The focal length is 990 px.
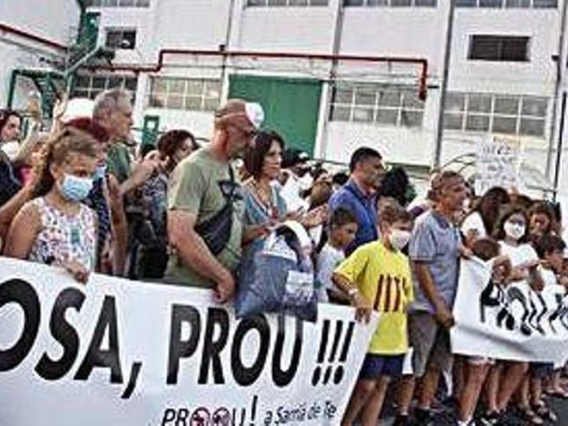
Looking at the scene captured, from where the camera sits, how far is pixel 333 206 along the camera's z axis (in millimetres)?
5818

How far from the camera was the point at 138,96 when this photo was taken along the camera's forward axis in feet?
112

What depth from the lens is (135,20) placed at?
34944 millimetres

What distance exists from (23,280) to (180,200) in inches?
36.1

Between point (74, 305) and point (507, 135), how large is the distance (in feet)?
83.3

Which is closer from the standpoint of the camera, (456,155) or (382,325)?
(382,325)

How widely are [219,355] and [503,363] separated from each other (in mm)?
3398

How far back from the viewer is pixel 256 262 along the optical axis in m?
4.27

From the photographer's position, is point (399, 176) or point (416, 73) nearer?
point (399, 176)

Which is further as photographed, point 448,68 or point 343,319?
point 448,68

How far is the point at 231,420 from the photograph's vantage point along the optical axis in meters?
4.42

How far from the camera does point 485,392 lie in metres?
7.08

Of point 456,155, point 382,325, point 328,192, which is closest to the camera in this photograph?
point 382,325

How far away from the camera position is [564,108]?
90.0 feet

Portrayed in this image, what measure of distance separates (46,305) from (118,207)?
135 cm

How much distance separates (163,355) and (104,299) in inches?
15.3

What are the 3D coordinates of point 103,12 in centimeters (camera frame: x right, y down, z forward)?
(-655, -728, 3589)

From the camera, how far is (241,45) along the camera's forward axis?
32573 millimetres

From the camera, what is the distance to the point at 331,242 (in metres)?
5.74

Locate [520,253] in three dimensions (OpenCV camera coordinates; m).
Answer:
(1.75, 0.30, 7.29)

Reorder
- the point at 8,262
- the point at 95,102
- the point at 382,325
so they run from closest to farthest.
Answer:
the point at 8,262 → the point at 95,102 → the point at 382,325

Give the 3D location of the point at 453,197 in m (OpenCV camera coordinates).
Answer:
(1.08, -0.10, 6.31)

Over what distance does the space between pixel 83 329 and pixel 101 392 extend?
272 mm
